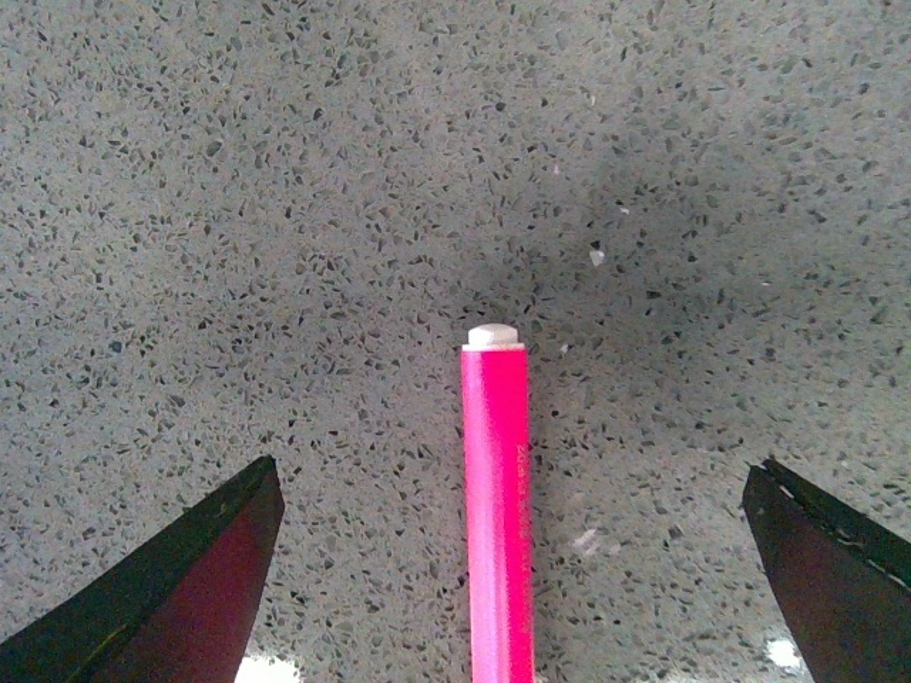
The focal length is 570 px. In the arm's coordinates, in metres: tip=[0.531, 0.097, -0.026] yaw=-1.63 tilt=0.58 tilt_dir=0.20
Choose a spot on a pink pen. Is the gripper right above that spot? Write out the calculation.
Pink pen: at (498, 498)
Spot straight below the gripper: (512, 449)
Error right in the image ≈ -0.002 m
Error up in the image ≈ -0.012 m
Image right, in the arm's axes = (cos(yaw), sin(yaw)) = (cos(-1.63), sin(-1.63)) = (-0.059, -0.998)
Image up, in the arm's axes = (-sin(yaw), cos(yaw)) = (0.998, -0.059)
Move = error right · image right + error up · image up = -0.002 · (-0.059, -0.998) + (-0.012) · (0.998, -0.059) = (-0.012, 0.003) m
Target = tip + move = (0.531, 0.097) + (-0.012, 0.003) = (0.519, 0.100) m
Length of the move = √((-0.012)² + 0.003²) = 0.012 m
Lined up (within 0.02 m)? 0.012 < 0.02, so yes
